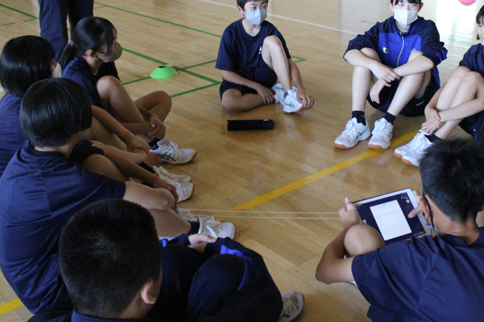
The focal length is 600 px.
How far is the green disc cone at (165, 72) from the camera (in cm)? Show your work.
Edge pixels: (150, 72), (177, 72)
Physical size ~ 18.1 cm
Apparent size = 177 - 150 = 27 px
Depth = focal length * physical size / apparent size = 600 * 18.1 / 27 = 402.2 cm
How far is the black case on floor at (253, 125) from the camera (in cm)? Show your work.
Edge pixels: (227, 125), (273, 124)
Physical size ~ 25.0 cm
Apparent size = sqrt((273 - 227)**2 + (125 - 124)**2) = 46 px
Depth = focal length * physical size / apparent size = 600 * 25.0 / 46 = 326.1 cm
